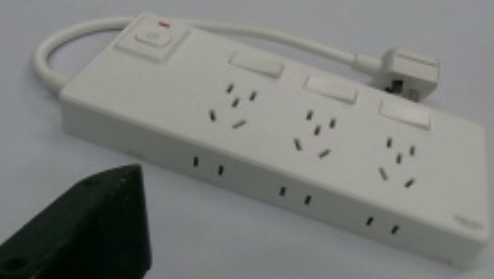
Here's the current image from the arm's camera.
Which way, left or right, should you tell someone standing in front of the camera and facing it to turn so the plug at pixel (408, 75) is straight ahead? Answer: left
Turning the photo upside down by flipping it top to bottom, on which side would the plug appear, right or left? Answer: right
